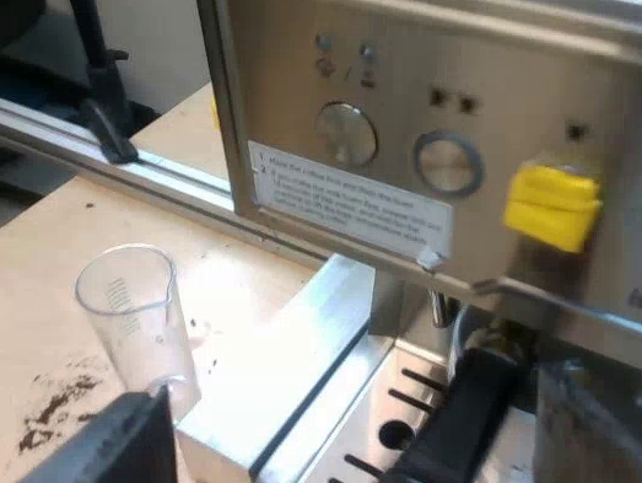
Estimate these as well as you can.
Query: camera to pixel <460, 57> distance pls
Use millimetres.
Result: 179 millimetres.
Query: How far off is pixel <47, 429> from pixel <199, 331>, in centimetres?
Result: 11.7 centimetres.
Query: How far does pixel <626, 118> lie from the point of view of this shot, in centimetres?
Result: 16.7 centimetres.
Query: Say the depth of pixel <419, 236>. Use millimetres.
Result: 220 millimetres.
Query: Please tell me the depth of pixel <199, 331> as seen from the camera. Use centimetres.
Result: 53.7 centimetres.
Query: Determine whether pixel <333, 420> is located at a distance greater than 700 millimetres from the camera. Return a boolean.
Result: False
